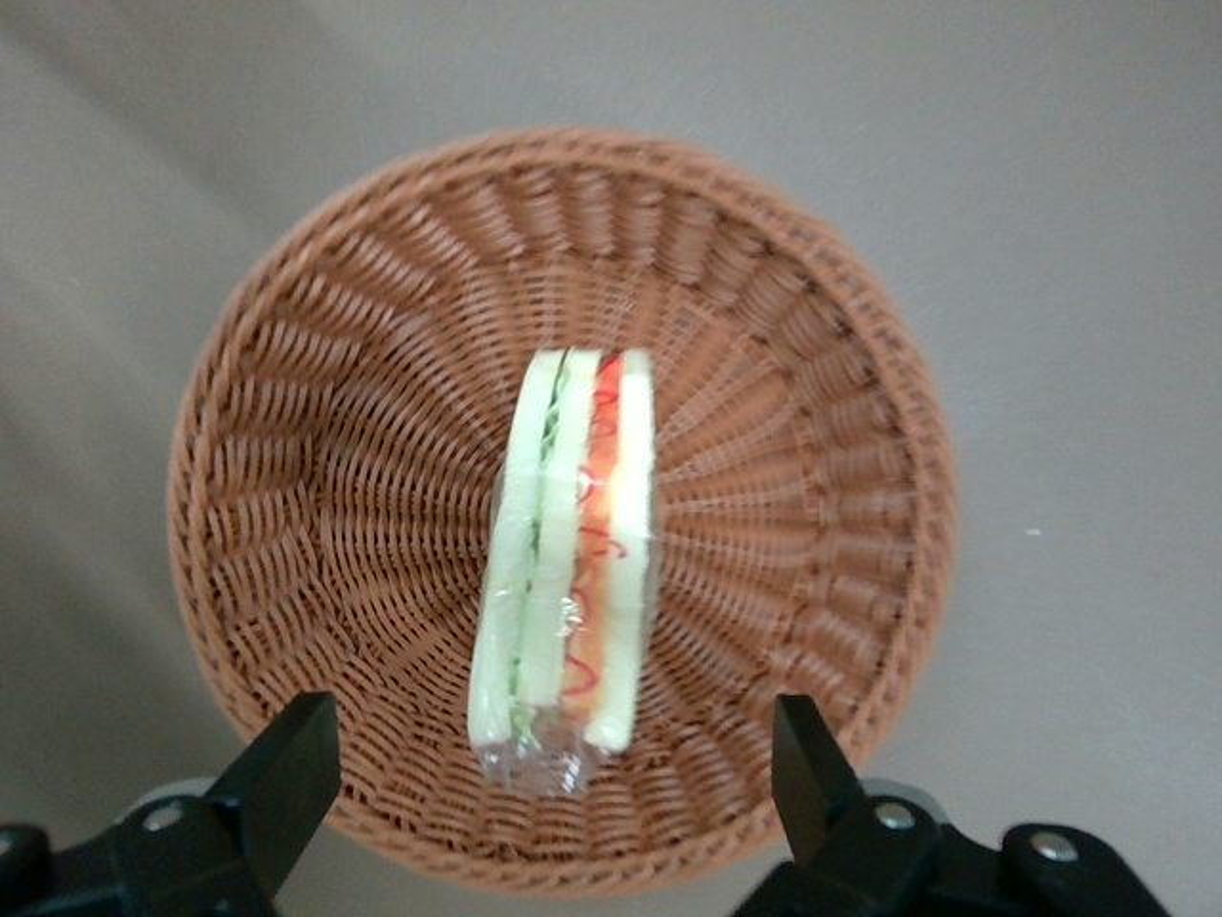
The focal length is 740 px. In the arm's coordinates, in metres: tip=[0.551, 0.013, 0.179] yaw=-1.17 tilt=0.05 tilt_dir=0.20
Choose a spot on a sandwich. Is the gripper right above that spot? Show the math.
Sandwich: pixel (573, 554)
Spot straight below the gripper: (573, 617)
Offset right in the picture: about -0.001 m
Offset up in the picture: about 0.017 m
Picture right, in the arm's axes = (cos(yaw), sin(yaw)) = (cos(-1.17), sin(-1.17)) = (0.390, -0.921)
Picture up, in the arm's axes = (-sin(yaw), cos(yaw)) = (0.921, 0.390)
Move = offset right * picture right + offset up * picture up = -0.001 * (0.390, -0.921) + 0.017 * (0.921, 0.390) = (0.015, 0.008) m
Target = tip + move = (0.551, 0.013) + (0.015, 0.008) = (0.566, 0.021) m
Distance to move = sqrt(0.015^2 + 0.008^2) = 0.017 m
Lined up (within 0.02 m)? 0.017 < 0.02, so yes
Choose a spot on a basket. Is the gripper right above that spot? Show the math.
Basket: pixel (342, 440)
Spot straight below the gripper: (573, 617)
Offset right in the picture: about -0.102 m
Offset up in the picture: about 0.047 m
Picture right, in the arm's axes = (cos(yaw), sin(yaw)) = (cos(-1.17), sin(-1.17)) = (0.390, -0.921)
Picture up, in the arm's axes = (-sin(yaw), cos(yaw)) = (0.921, 0.390)
Move = offset right * picture right + offset up * picture up = -0.102 * (0.390, -0.921) + 0.047 * (0.921, 0.390) = (0.004, 0.112) m
Target = tip + move = (0.551, 0.013) + (0.004, 0.112) = (0.555, 0.125) m
Distance to move = sqrt(0.004^2 + 0.112^2) = 0.112 m
Lined up (within 0.02 m)? 0.112 >= 0.02, so no
